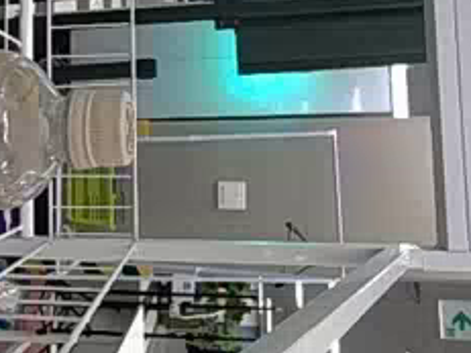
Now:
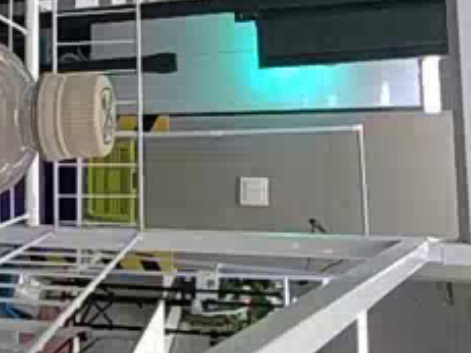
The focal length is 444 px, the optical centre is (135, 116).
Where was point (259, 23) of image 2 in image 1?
[239, 31]
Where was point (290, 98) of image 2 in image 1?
[267, 104]
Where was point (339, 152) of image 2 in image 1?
[314, 157]
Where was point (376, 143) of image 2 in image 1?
[348, 148]
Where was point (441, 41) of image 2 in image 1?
[417, 51]
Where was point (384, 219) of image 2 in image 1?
[357, 221]
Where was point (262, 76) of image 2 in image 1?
[239, 82]
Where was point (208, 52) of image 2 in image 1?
[187, 57]
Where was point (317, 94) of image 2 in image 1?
[292, 100]
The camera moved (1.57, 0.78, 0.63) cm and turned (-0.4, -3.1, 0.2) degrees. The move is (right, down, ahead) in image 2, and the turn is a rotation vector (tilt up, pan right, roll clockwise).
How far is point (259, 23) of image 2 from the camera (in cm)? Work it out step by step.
Same point in image 1: (239, 31)
Lens distortion: small
With the camera's turn undone = (239, 31) rotated by (0.4, 3.1, -0.2) degrees = (265, 26)
Shift in x = 265 - 259 = 6 px, too small to triangulate
Depth ~ 129.4 cm
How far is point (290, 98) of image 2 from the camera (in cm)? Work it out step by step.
Same point in image 1: (267, 104)
Lens distortion: small
With the camera's turn undone = (267, 104) rotated by (0.4, 3.1, -0.2) degrees = (294, 100)
Shift in x = 294 - 290 = 4 px, too small to triangulate
Depth ~ 197.2 cm
